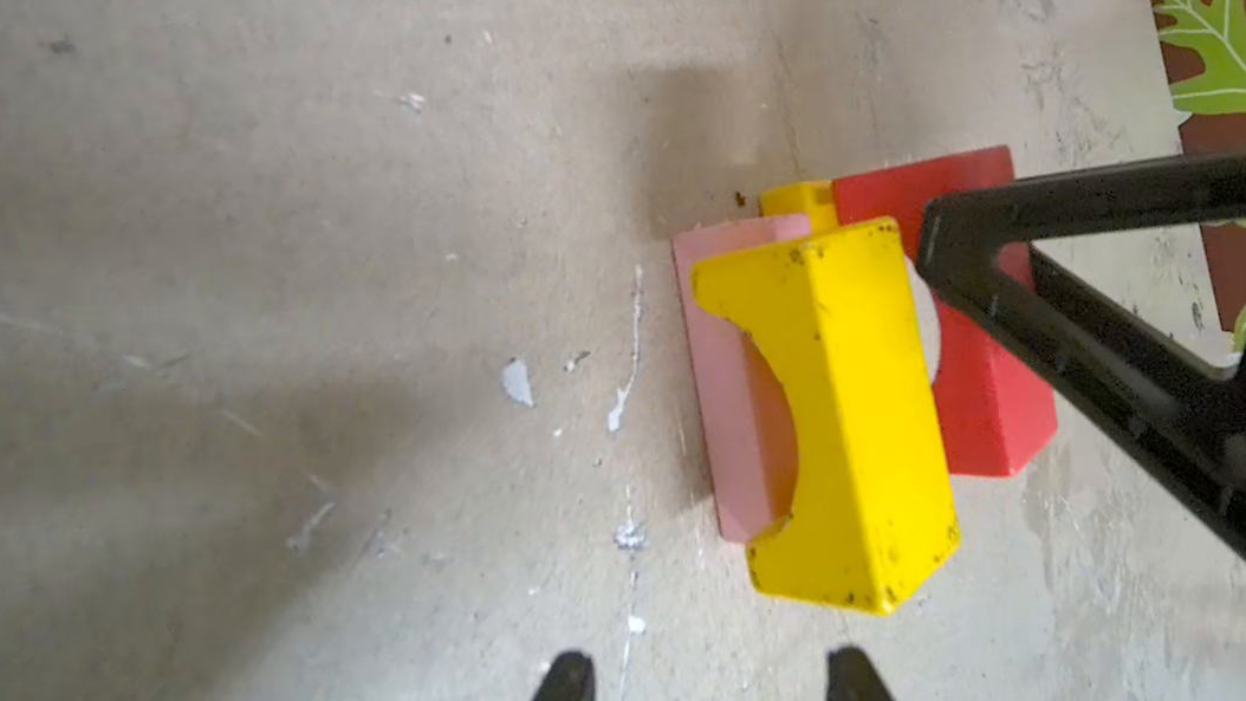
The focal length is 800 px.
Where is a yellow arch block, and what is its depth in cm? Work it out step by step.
Pixel: (813, 298)
Edges: (792, 241), (867, 611)
Size in pixels = sqrt((867 - 792)^2 + (611 - 241)^2) = 378 px
True size: about 6.1 cm
Depth = focal length * true size / size in pixels = 800 * 6.1 / 378 = 12.9 cm
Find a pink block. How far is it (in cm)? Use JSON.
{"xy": [742, 401], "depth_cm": 15.5}
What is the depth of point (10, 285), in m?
0.090
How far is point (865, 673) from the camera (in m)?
0.088
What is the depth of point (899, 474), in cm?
14.0
